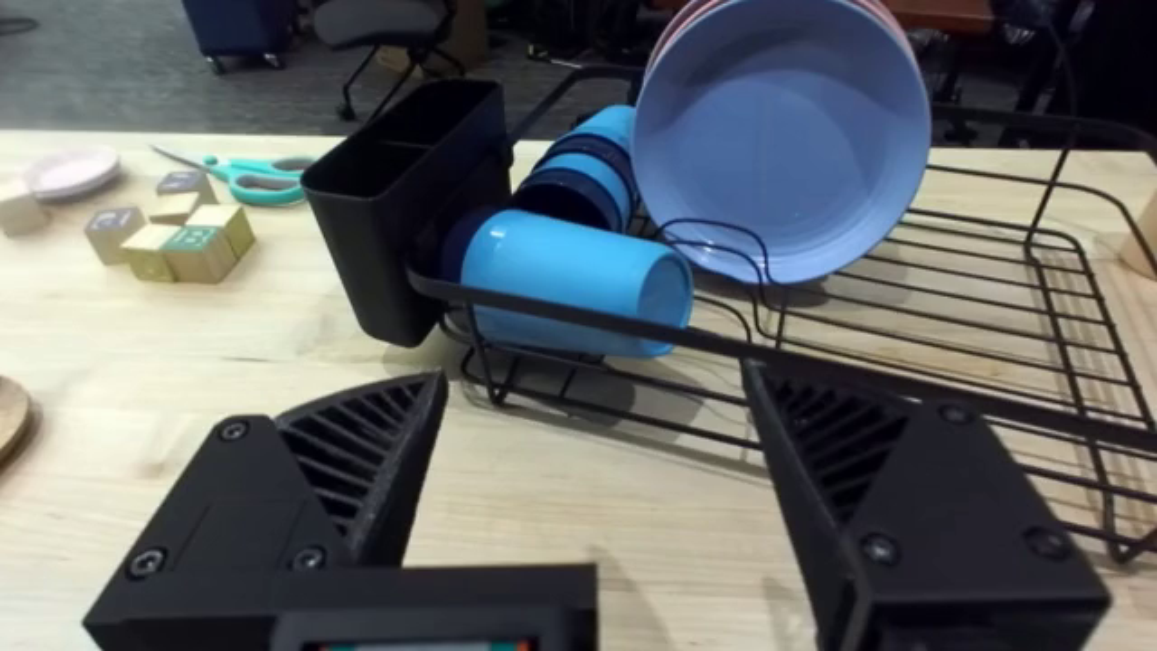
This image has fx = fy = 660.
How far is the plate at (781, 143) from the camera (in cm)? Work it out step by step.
Real size ≈ 17.3 cm
Edge pixels: (633, 141), (930, 141)
Apparent size = 930 - 633 = 297 px
Distance from the camera = focal length · real size / apparent size = 660 · 17.3 / 297 = 38.4 cm
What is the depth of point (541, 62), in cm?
321.9
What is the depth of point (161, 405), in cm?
38.3
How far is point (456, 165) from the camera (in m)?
0.367
